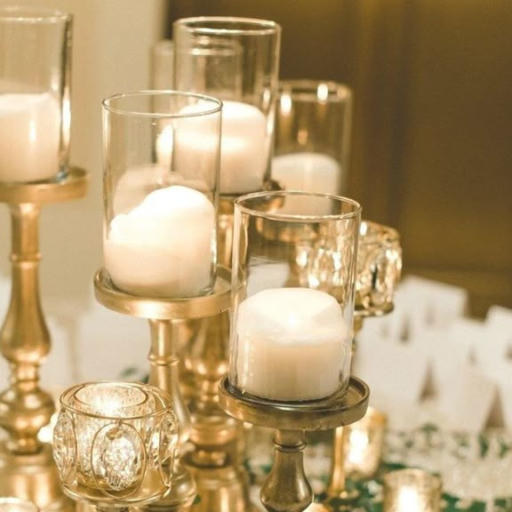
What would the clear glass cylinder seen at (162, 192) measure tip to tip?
about 0.15 m
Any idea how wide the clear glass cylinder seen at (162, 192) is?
about 0.08 m
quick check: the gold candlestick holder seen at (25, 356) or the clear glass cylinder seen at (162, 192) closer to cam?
the clear glass cylinder
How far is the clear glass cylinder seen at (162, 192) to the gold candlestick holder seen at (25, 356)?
about 0.28 m
